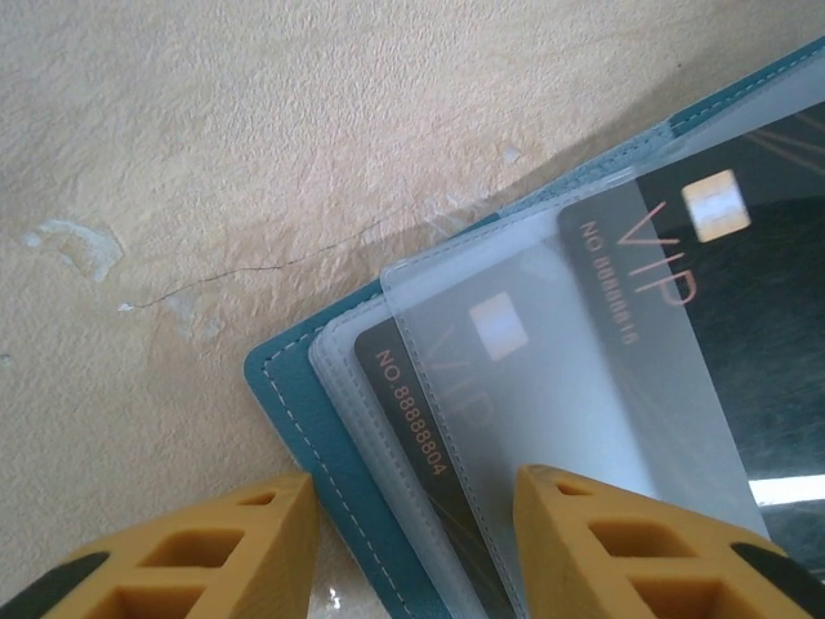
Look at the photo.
If the photo were rotated 180 degrees, which side of the black VIP card seen at column 717, row 244 would the dark grey credit card seen at column 382, row 355 be on, right or left?
right

From the camera's view, does putting your hand on the right side of the black VIP card seen at column 717, row 244 and pushing move the black VIP card seen at column 717, row 244 toward the dark grey credit card seen at column 382, row 355?
yes

If the photo were read like a map with north at the top, which of the black VIP card seen at column 717, row 244 or the dark grey credit card seen at column 382, row 355 would be further south?
the dark grey credit card

